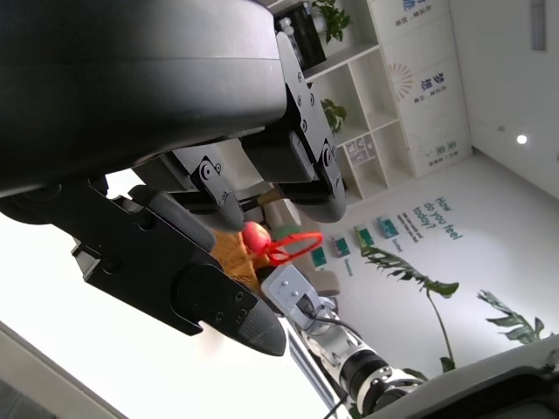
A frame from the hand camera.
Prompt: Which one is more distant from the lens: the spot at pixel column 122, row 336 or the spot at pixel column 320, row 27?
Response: spot at pixel column 320, row 27

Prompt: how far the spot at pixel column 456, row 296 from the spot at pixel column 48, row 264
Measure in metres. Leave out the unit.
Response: 2.97

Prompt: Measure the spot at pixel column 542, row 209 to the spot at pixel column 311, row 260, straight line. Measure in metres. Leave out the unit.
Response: 2.19

